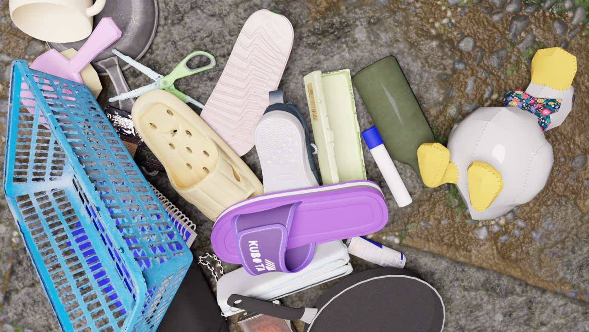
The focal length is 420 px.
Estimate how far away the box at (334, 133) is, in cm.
64.5
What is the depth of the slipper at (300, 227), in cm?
59.1
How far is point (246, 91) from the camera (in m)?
0.609
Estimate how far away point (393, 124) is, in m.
0.604
